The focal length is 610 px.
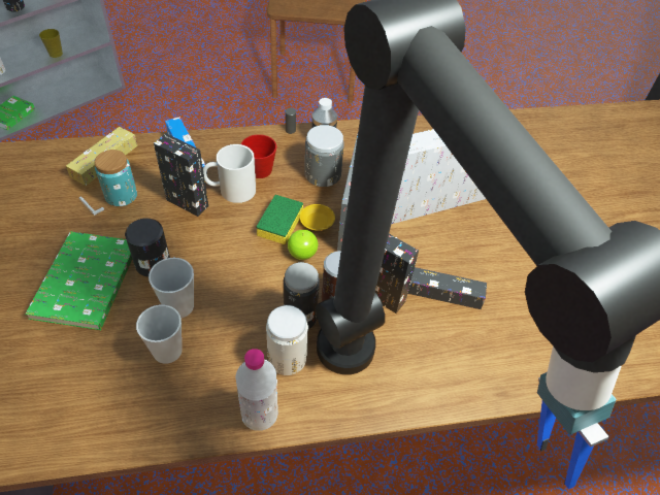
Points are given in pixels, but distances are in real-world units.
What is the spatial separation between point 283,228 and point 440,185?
14.33 inches

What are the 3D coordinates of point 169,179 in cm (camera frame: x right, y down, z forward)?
(-35.3, -14.9, 134.9)

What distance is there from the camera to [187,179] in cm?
131.0

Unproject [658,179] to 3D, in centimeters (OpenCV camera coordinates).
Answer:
(83.0, -17.1, 154.8)

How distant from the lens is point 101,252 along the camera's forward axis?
1.293 m

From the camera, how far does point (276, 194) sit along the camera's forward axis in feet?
4.757

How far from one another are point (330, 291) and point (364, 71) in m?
0.618

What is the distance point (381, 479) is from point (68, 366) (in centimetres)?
112.5

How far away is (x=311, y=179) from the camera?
4.789 ft

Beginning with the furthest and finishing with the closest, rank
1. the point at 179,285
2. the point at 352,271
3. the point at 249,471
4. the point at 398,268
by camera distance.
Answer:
the point at 249,471 → the point at 179,285 → the point at 398,268 → the point at 352,271

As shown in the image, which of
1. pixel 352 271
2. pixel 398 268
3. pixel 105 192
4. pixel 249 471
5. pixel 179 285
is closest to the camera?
pixel 352 271

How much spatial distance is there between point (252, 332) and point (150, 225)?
29.7cm

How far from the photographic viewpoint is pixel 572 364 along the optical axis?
1.766 feet

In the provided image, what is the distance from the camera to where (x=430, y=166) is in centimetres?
130.1

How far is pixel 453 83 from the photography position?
573mm

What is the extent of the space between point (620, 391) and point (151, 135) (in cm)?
121.8

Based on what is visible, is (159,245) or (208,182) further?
(208,182)

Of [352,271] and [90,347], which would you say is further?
[90,347]

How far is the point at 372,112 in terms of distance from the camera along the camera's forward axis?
2.283 feet

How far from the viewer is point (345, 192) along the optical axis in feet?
4.084

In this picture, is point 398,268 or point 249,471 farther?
point 249,471

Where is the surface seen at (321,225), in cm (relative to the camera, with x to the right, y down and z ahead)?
(-2.0, -5.0, 139.1)

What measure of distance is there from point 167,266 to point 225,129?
0.525 meters
